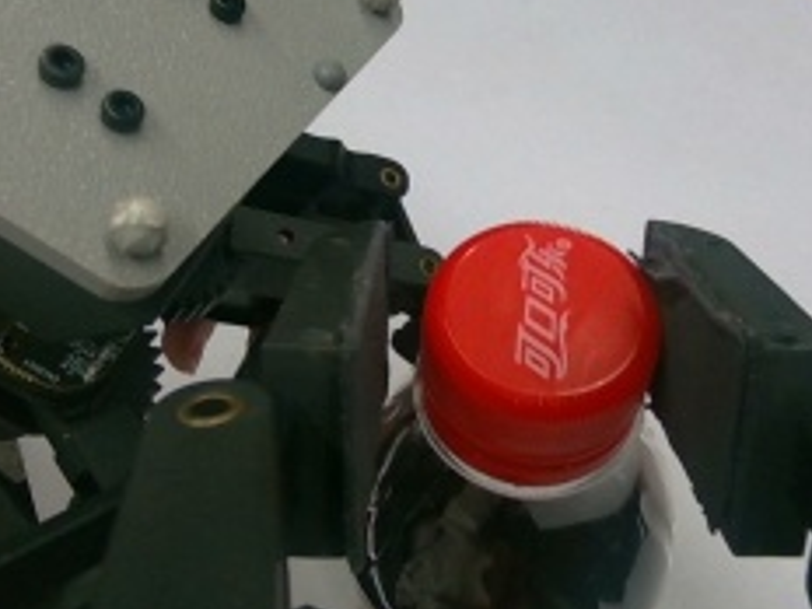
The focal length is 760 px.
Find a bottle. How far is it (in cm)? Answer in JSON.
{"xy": [516, 519], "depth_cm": 12.0}
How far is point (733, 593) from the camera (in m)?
0.254
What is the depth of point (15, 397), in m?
0.096
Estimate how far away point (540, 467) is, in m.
0.108
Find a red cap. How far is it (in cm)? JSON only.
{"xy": [537, 358], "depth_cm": 10.5}
